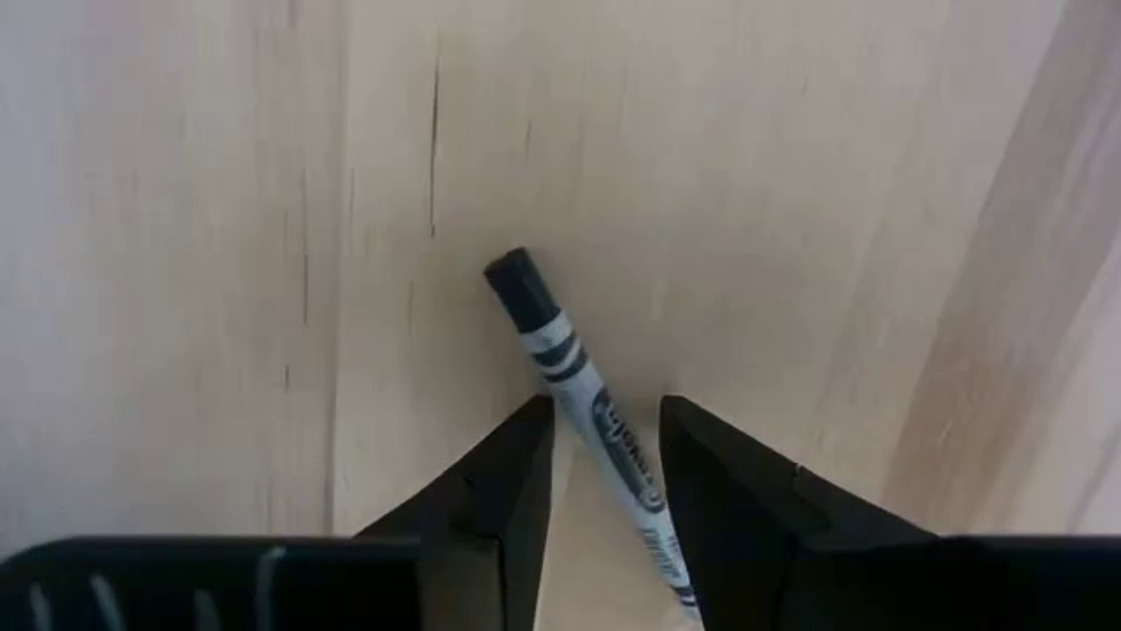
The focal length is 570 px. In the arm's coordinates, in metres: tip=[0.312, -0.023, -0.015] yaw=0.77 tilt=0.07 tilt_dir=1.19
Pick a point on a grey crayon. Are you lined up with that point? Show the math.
Grey crayon: pixel (587, 407)
Where the gripper would land: (615, 415)
Offset right in the image ≈ -0.007 m
Offset up in the image ≈ 0.007 m
Image right, in the arm's axes = (cos(yaw), sin(yaw)) = (cos(0.77), sin(0.77)) = (0.718, 0.696)
Image up, in the arm's axes = (-sin(yaw), cos(yaw)) = (-0.696, 0.718)
Move = offset right × image right + offset up × image up = -0.007 × (0.718, 0.696) + 0.007 × (-0.696, 0.718) = (-0.010, 0.000) m
Goal = tip + move = (0.312, -0.023) + (-0.010, 0.000) = (0.302, -0.023) m
Length of the move = √((-0.010)² + 0.000²) = 0.010 m
Lined up (within 0.02 m)? 0.010 < 0.02, so yes
